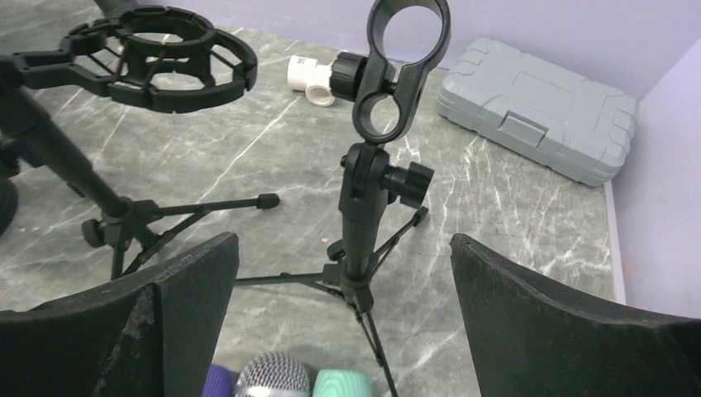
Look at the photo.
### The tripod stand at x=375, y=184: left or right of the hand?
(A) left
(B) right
B

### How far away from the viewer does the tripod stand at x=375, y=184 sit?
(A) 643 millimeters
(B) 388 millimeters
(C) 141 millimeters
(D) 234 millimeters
C

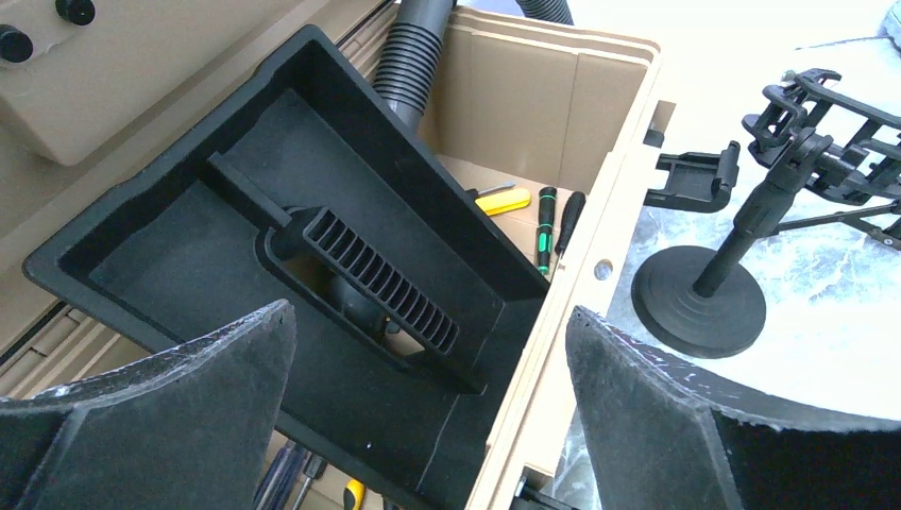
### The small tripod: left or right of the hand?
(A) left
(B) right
B

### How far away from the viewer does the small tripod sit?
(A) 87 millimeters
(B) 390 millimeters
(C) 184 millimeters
B

